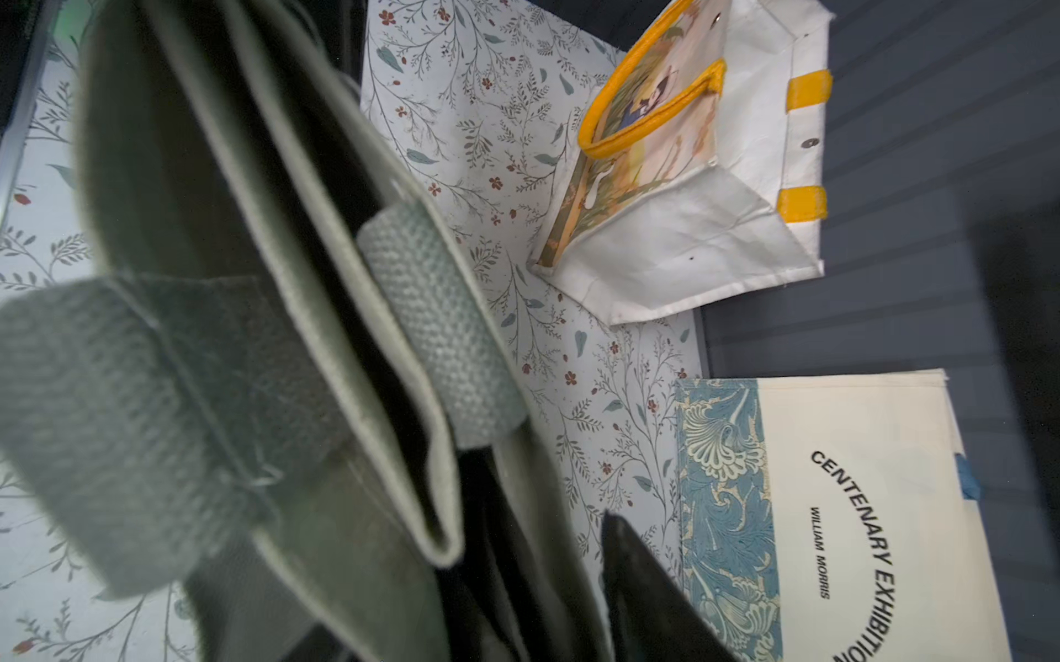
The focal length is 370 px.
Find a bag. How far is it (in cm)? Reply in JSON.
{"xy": [690, 210], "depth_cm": 29.3}
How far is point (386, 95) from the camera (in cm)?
40.4
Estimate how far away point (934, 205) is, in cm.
38.0
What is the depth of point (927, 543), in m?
0.341
